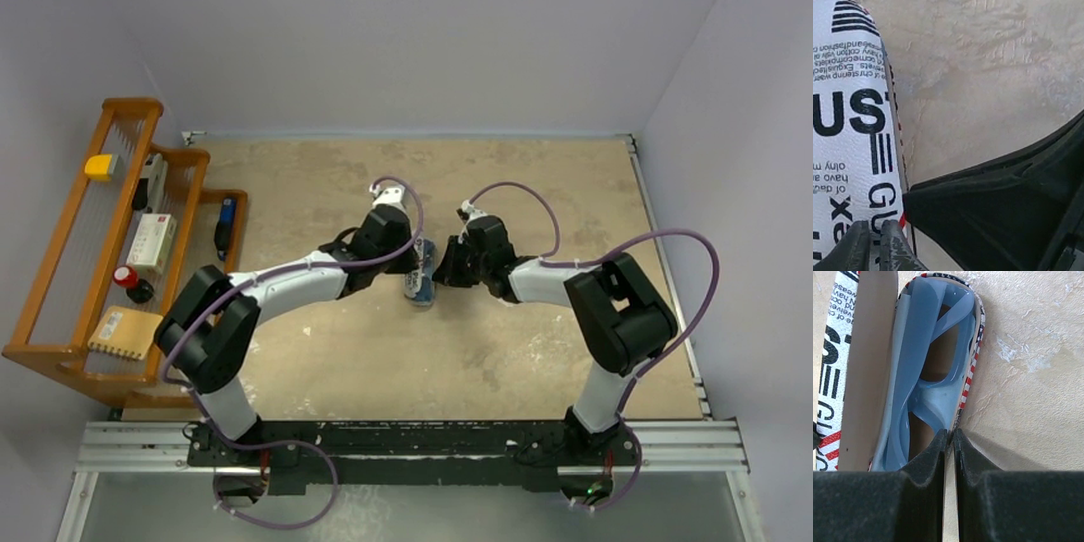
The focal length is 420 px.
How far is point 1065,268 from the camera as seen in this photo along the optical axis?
158 mm

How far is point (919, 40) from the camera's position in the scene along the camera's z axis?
246 mm

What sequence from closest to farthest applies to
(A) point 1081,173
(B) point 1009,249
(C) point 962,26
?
(A) point 1081,173, (B) point 1009,249, (C) point 962,26

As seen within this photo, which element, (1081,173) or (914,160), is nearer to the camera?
(1081,173)

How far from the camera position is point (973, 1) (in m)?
0.265

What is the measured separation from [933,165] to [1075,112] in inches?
4.55

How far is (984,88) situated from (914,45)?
2.05 inches

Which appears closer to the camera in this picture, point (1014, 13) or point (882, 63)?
point (882, 63)

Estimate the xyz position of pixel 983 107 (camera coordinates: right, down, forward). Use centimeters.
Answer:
(2.1, -1.7, 26.6)

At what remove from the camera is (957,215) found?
195 millimetres

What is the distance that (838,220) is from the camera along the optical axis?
0.148 meters

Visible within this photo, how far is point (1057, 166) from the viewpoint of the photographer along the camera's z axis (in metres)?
0.158

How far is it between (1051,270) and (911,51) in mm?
141

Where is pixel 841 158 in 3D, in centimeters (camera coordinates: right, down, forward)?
(-3.8, 0.8, 14.7)

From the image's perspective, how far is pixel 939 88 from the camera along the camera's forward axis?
25.1cm

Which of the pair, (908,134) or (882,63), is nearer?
(882,63)

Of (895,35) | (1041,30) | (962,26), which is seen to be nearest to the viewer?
(895,35)

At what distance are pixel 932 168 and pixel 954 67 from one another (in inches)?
2.41

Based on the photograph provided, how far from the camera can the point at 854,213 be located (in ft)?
0.481

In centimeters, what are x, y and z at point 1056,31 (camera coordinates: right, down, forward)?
(7.1, -7.0, 29.7)

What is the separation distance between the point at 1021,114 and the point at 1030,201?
11.7cm

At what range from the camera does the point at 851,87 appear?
0.481ft
